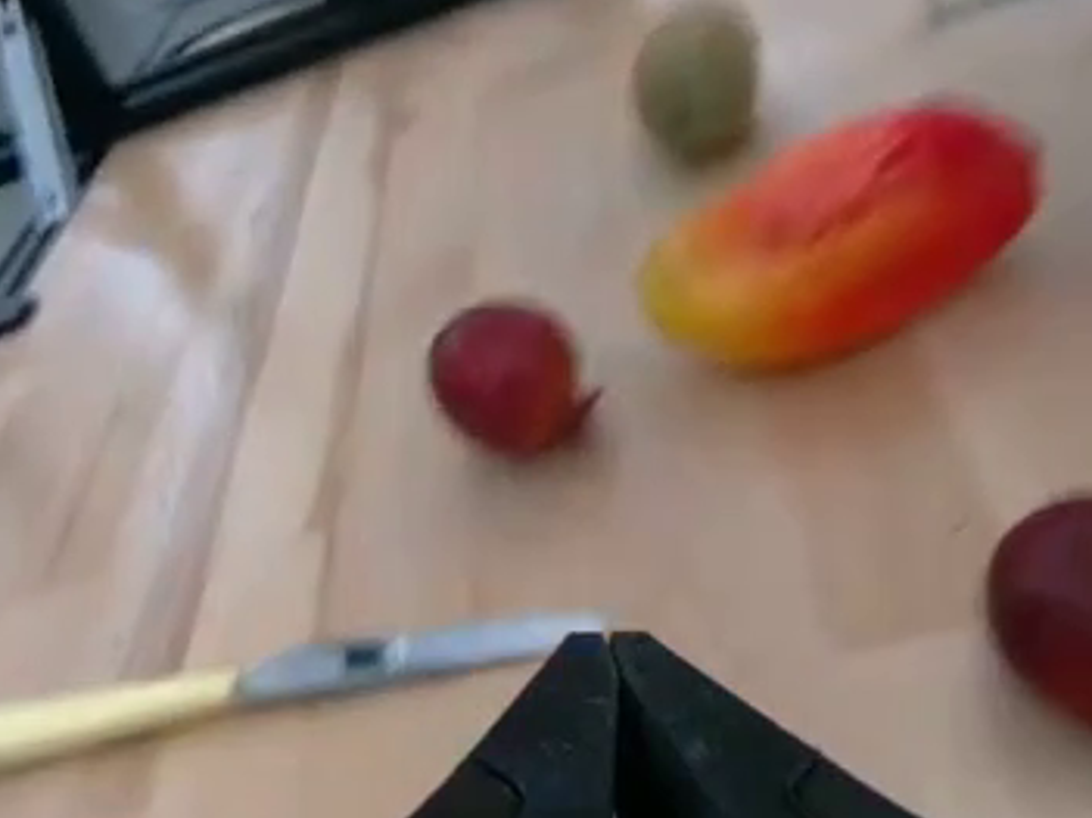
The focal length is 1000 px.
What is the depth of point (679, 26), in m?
0.41
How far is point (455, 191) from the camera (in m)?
0.49
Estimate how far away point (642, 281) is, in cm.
31.9
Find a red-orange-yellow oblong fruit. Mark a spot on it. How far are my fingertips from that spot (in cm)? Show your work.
Where the fingertips would meet: pixel (603, 666), depth: about 10.9 cm
Red-orange-yellow oblong fruit: pixel (844, 231), depth: about 28.3 cm
Ahead = object depth - fingertip depth = 28.3 - 10.9 = 17.4 cm
Right of the fingertips: about 8.6 cm
Down from the fingertips: about -9.3 cm
Distance = sqrt(ahead^2 + right^2 + down^2) = sqrt(17.4^2 + 8.6^2 + (-9.3)^2) = 21.5 cm
